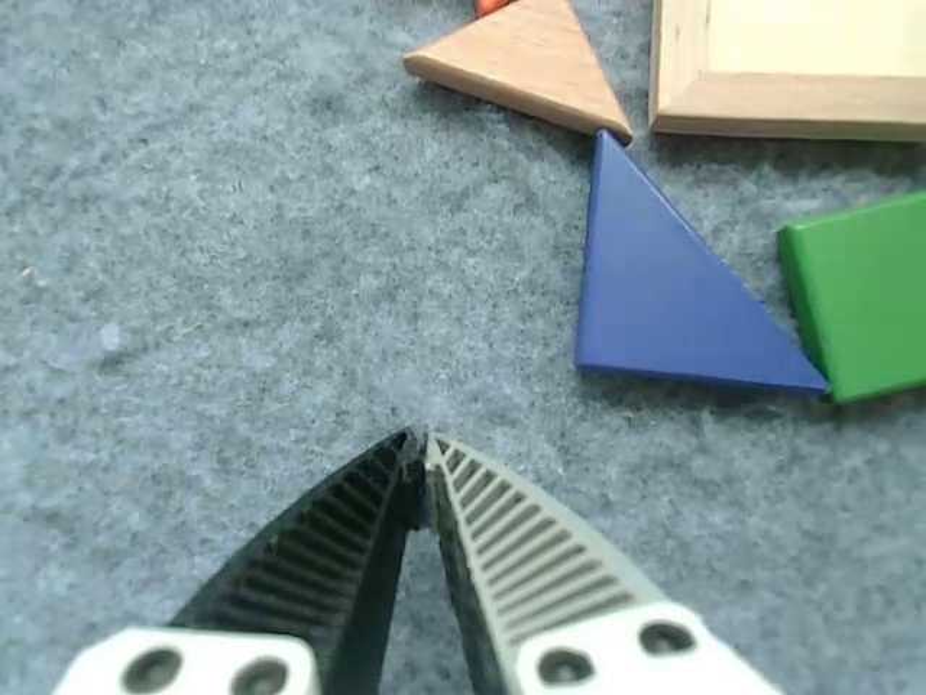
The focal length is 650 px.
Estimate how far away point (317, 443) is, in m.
0.134
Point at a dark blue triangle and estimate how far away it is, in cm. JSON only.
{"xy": [660, 288], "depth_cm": 12.2}
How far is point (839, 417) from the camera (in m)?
0.128
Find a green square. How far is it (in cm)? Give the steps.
Position in the image: (870, 288)
Edge pixels: (848, 210), (888, 391)
Apparent span = sqrt((888 - 848)^2 + (391 - 210)^2) = 185 px
True span: about 3.4 cm
Distance from the camera = focal length * true span / apparent span = 650 * 3.4 / 185 = 11.9 cm
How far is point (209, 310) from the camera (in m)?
0.137
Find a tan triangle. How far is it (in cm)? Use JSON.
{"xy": [520, 65], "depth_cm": 12.7}
